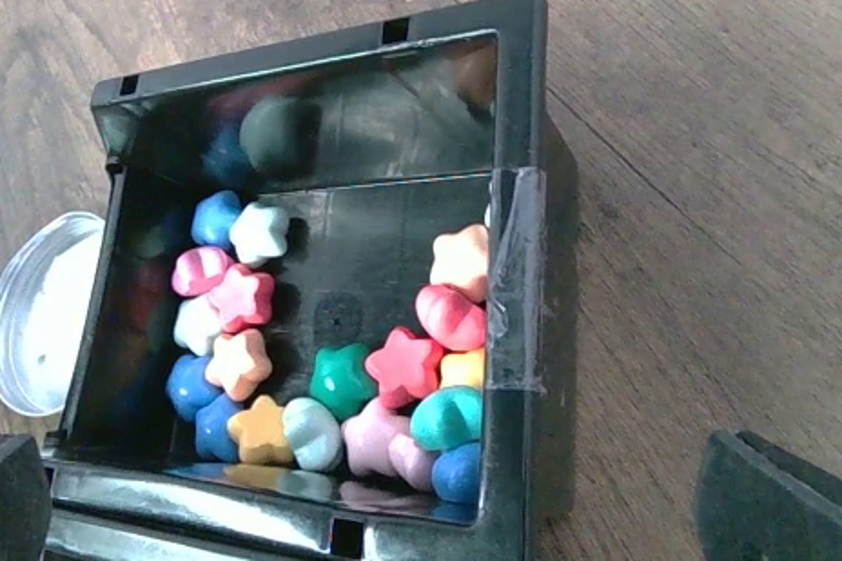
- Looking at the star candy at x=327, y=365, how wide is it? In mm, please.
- 21 millimeters
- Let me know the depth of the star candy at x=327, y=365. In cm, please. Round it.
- 22 centimeters
